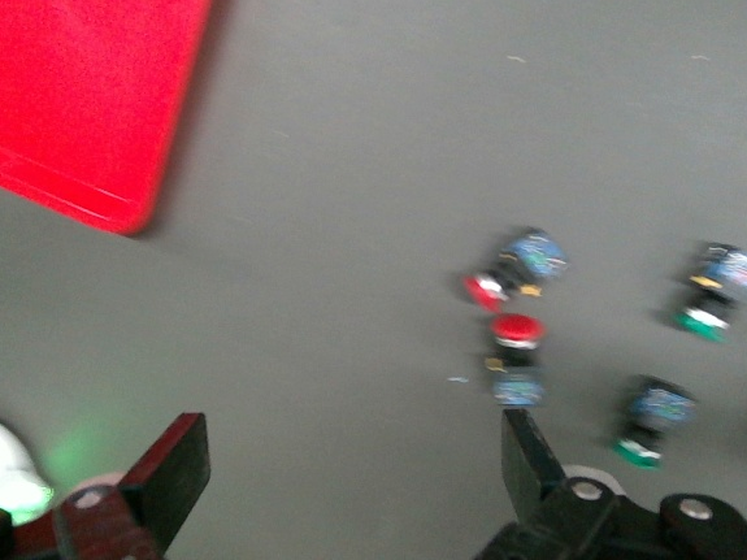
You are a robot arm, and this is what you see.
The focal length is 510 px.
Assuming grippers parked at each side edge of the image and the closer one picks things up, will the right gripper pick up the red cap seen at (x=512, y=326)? Yes.
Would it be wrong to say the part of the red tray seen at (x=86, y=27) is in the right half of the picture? Yes.
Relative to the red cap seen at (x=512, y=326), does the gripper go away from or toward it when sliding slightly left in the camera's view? Away from.
